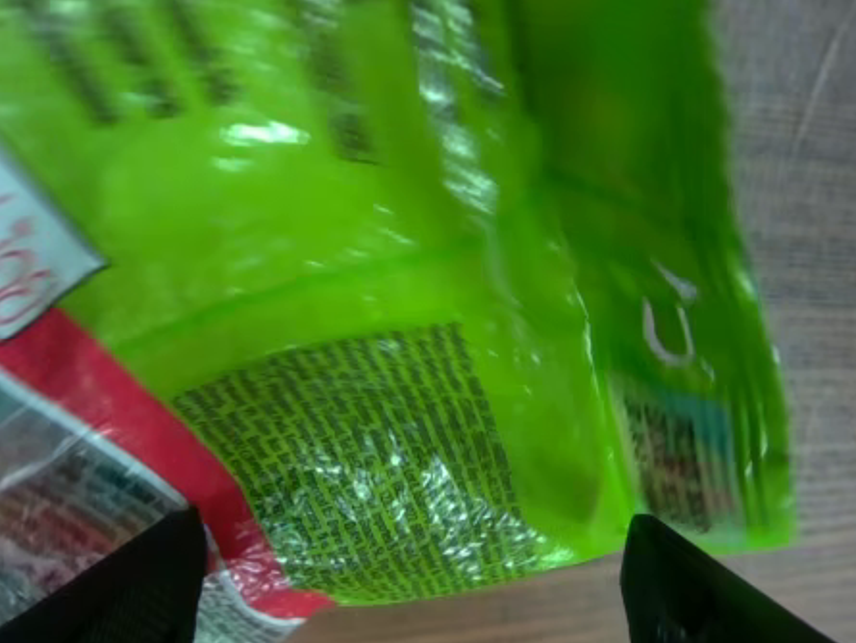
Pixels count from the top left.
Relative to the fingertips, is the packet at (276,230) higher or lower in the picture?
The packet at (276,230) is higher in the picture.
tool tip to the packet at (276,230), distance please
51 millimetres away.
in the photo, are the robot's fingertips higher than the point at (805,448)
No.
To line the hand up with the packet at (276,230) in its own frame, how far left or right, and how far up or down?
Move 18 millimetres left and 48 millimetres up.
